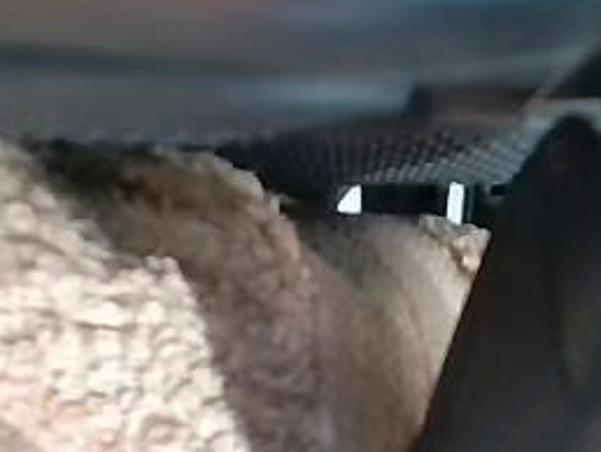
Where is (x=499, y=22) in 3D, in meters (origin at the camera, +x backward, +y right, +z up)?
(-0.056, 0.015, 0.015)

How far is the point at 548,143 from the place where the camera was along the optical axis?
67 mm

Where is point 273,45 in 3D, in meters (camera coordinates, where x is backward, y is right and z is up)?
(-0.057, -0.002, 0.013)

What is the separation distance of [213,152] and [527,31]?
1.46 inches

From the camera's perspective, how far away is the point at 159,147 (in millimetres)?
82

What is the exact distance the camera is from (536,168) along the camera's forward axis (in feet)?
0.220

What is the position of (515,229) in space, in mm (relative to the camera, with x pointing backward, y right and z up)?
(-67, 21, 0)

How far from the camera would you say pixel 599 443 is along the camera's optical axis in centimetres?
5.8

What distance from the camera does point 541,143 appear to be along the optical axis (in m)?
0.068

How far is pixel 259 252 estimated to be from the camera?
0.084 metres

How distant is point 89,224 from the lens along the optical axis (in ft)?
0.270

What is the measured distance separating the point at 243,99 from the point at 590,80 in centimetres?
3.0

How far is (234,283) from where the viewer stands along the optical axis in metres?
0.082

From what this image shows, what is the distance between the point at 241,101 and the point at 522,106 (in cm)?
2.6

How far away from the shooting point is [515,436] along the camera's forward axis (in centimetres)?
6.5

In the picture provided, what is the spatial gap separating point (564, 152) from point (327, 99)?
0.022 m

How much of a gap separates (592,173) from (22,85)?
4.9 centimetres
